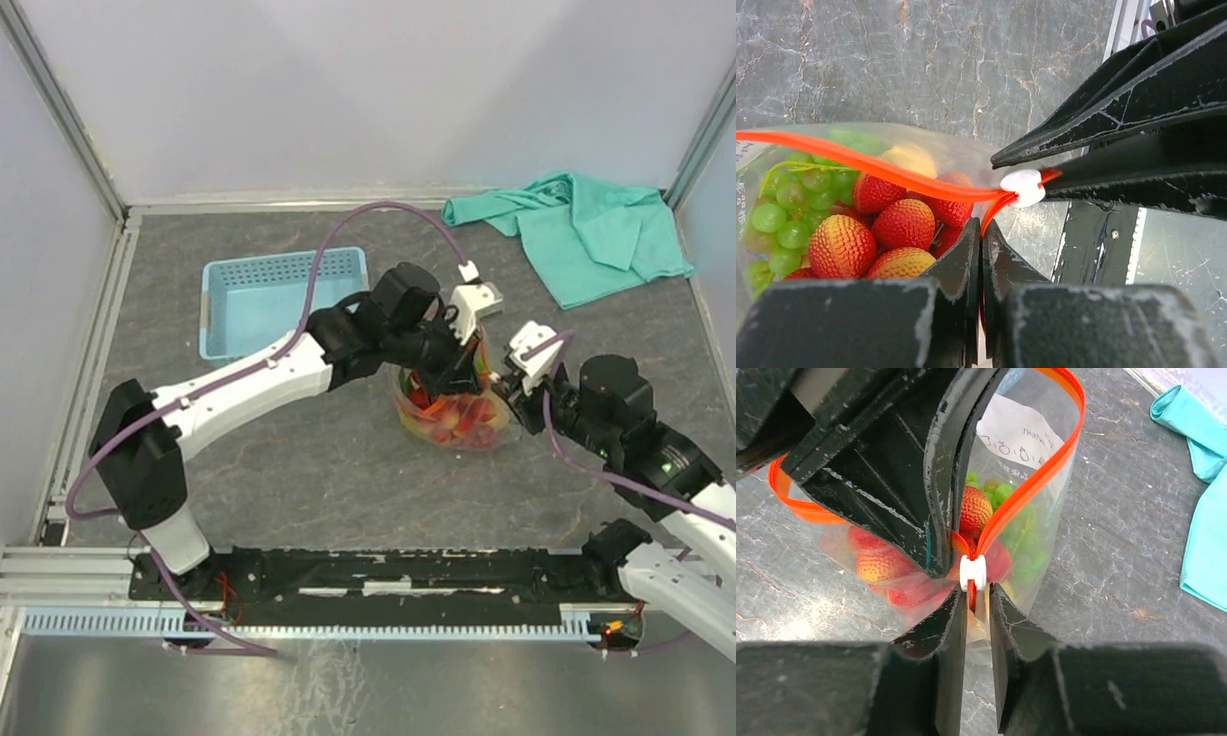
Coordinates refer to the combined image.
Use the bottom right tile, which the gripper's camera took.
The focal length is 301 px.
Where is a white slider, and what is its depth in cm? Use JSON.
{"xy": [973, 573], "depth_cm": 13.9}
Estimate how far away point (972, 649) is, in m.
0.339
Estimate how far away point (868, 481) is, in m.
0.120
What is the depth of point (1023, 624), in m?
0.093
